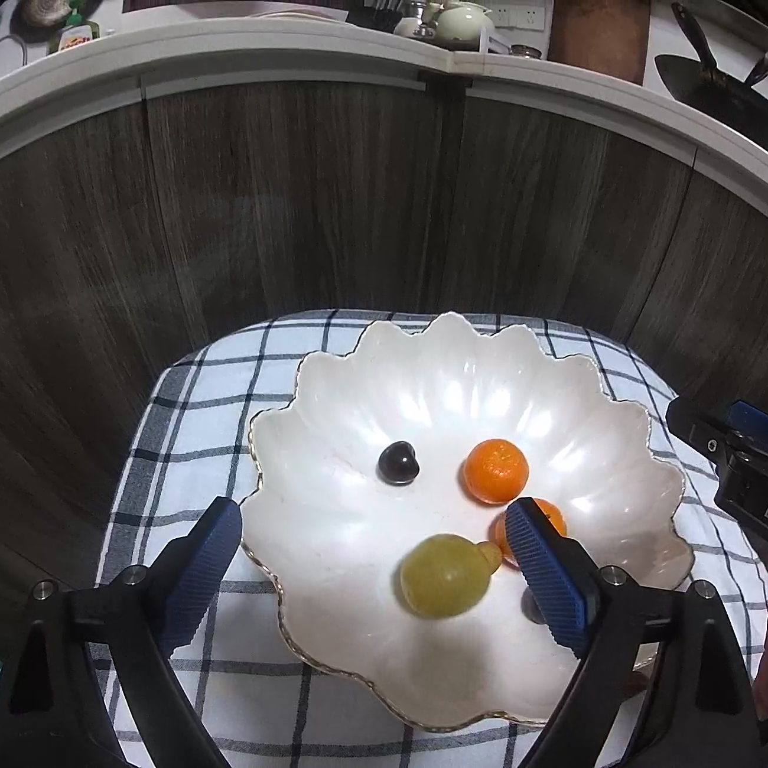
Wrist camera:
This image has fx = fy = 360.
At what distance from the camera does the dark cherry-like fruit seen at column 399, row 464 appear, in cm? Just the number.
23.7
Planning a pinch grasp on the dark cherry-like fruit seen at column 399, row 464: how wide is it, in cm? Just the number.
2.8
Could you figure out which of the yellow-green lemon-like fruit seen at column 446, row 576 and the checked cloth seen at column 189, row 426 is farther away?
checked cloth
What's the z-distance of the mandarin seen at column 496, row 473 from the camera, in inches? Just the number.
8.7
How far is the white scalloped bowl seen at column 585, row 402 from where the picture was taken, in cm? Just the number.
25.8
